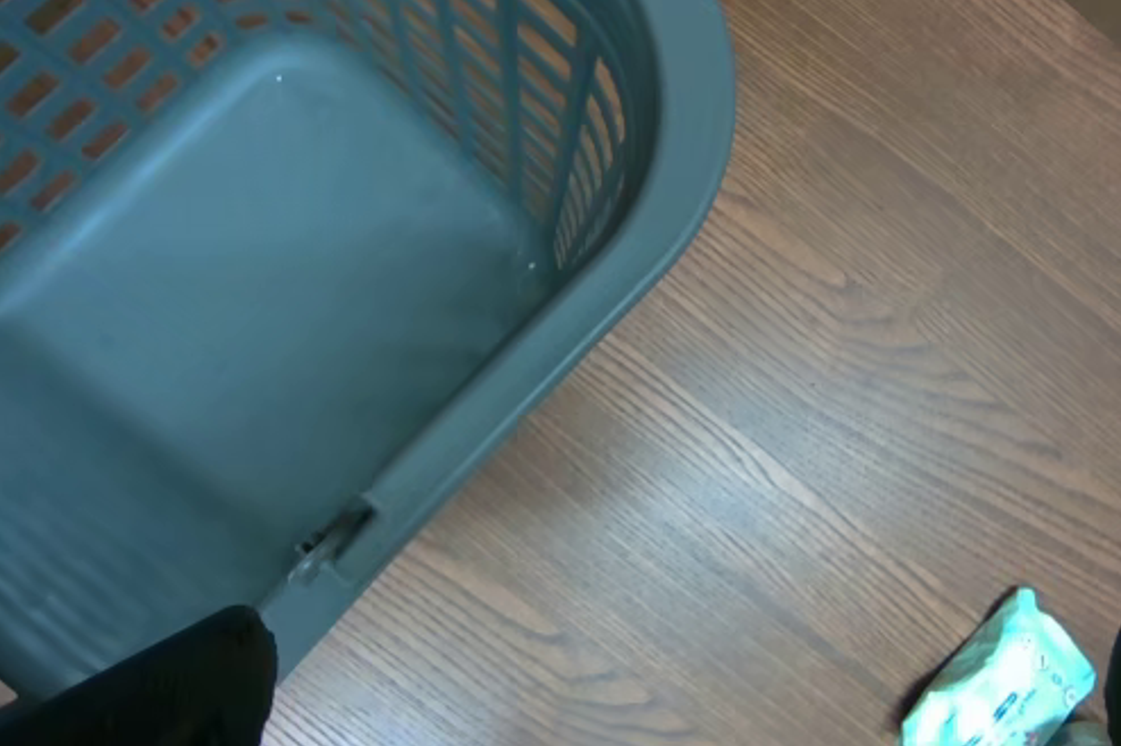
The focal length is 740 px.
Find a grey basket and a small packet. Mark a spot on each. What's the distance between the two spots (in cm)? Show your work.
Grey basket: pixel (323, 193), depth ~ 43.5 cm
Small packet: pixel (1008, 690), depth ~ 44.8 cm
Offset in the image plane ~ 51.1 cm
Depth offset = 44.8 - 43.5 = 1.3 cm
Distance = sqrt(offset in the image plane**2 + depth offset**2) = sqrt(51.1**2 + 1.3**2) = 51.1 cm
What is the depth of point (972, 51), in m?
0.497
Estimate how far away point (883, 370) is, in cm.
47.7
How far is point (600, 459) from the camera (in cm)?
45.3
